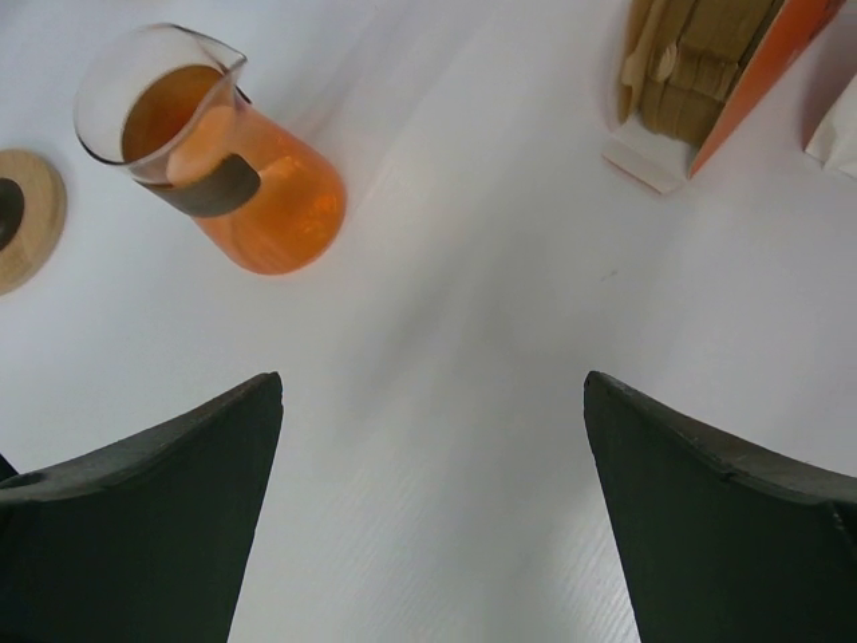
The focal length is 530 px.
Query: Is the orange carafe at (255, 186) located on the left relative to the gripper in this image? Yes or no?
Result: yes
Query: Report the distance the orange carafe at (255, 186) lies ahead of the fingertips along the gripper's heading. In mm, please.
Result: 144
